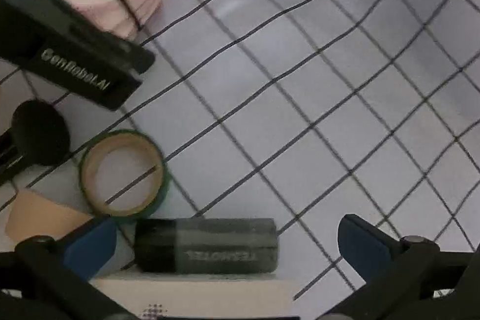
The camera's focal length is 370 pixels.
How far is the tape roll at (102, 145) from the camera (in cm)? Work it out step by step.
Actual size ≈ 4.8 cm
Opposite edges: (112, 131), (134, 219)
Size in the image = √((134 - 112)² + (219 - 131)²) = 91 px
Distance = focal length × actual size / size in the image = 370 × 4.8 / 91 = 19.5 cm
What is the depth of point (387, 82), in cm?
21.8
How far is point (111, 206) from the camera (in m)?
0.186
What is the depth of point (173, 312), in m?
0.125
